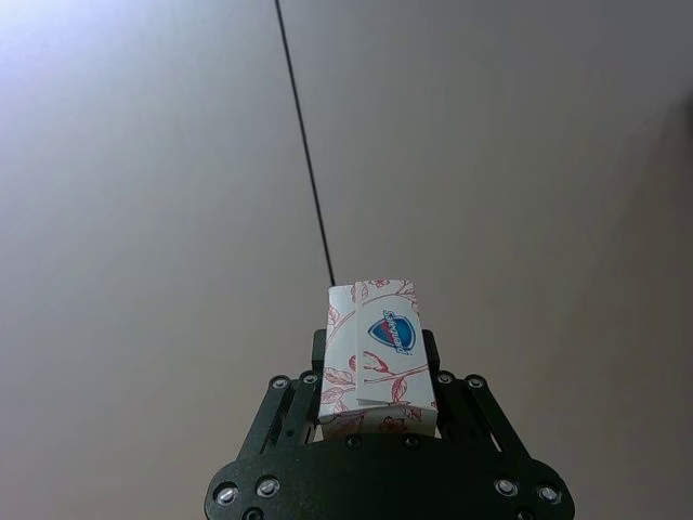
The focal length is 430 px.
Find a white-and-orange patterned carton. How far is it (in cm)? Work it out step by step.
Pixel: (376, 376)
Opposite edges: (325, 359), (426, 356)
Size in the image = √((426 - 325)² + (359 - 356)²) = 101 px
True size ≈ 3.4 cm
Distance = focal length · true size / size in the image = 430 · 3.4 / 101 = 14.5 cm
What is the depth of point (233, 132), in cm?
45.2
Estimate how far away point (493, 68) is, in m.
0.47
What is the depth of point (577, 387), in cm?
45.7
